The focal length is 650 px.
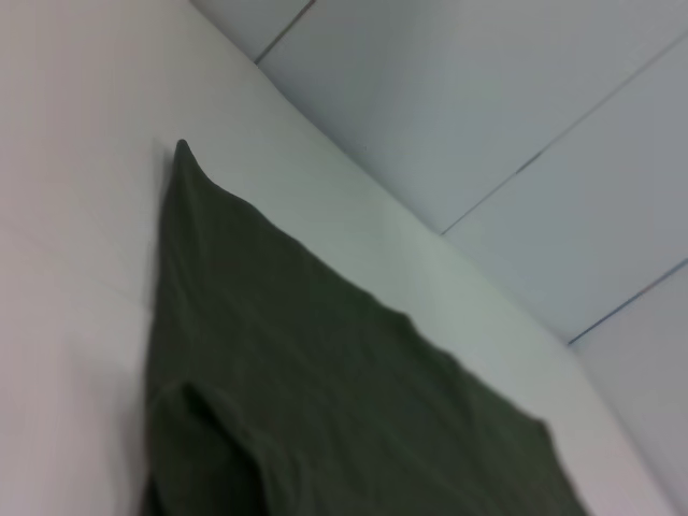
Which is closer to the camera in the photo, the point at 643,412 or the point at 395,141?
the point at 395,141

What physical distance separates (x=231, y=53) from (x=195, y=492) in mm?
648

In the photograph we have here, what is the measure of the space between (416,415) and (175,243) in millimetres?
230

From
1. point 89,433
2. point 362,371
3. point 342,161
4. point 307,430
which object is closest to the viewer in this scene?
point 89,433

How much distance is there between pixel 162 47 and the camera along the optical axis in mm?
635

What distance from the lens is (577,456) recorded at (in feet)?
2.520

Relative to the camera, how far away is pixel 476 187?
3.219 ft

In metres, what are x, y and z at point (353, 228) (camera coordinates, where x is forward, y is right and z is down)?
(0.714, 0.018, -0.037)

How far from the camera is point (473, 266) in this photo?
106.1 cm

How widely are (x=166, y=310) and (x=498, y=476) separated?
0.332 m

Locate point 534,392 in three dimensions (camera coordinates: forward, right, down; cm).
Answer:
(81.9, 24.6, 16.2)

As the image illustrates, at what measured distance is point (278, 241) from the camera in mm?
530

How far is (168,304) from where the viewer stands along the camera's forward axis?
35.8 centimetres

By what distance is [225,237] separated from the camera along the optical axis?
463 millimetres

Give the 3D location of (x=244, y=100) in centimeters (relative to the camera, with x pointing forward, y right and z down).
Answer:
(72.2, -10.1, -17.9)

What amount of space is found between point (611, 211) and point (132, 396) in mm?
912

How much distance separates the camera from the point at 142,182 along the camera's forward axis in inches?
17.09

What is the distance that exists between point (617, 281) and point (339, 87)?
599 mm

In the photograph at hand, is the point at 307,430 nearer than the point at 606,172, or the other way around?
the point at 307,430

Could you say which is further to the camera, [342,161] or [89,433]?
[342,161]

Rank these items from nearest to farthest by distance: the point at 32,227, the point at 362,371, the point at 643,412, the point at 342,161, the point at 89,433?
the point at 89,433
the point at 32,227
the point at 362,371
the point at 342,161
the point at 643,412

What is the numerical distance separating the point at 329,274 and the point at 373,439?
6.89 inches

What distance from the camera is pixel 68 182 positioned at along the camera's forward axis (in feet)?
1.214
